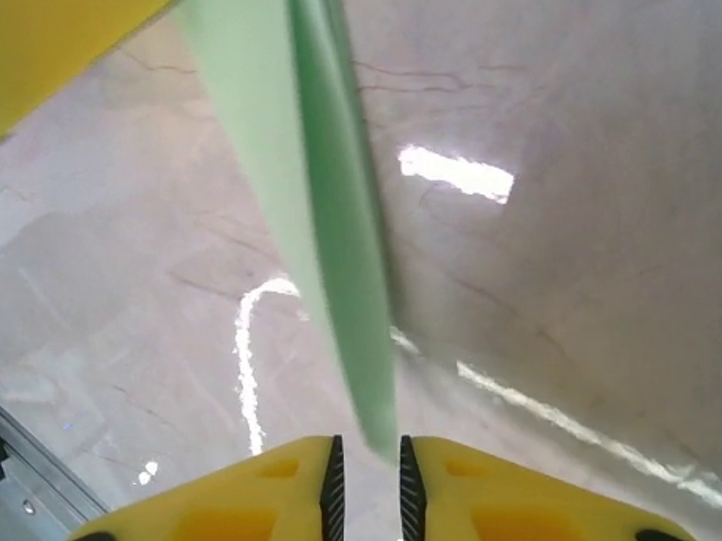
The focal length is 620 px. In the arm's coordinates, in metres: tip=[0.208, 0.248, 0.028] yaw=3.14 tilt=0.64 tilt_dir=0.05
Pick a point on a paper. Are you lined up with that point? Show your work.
Paper: pixel (259, 13)
Where the gripper would land if it went straight down: (437, 393)
Gap right in the picture: about -0.033 m
Gap up in the picture: about 0.060 m
Picture right, in the arm's axes = (cos(yaw), sin(yaw)) = (cos(3.14), sin(3.14)) = (-1.000, 0.002)
Picture up, in the arm's axes = (-sin(yaw), cos(yaw)) = (-0.002, -1.000)
Move = gap right * picture right + gap up * picture up = -0.033 * (-1.000, 0.002) + 0.060 * (-0.002, -1.000) = (0.033, -0.060) m
Goal = tip + move = (0.208, 0.248) + (0.033, -0.060) = (0.241, 0.188) m
Length of the move = sqrt(0.033^2 + (-0.060)^2) = 0.068 m
Lined up (within 0.02 m)? 0.068 >= 0.02, so no
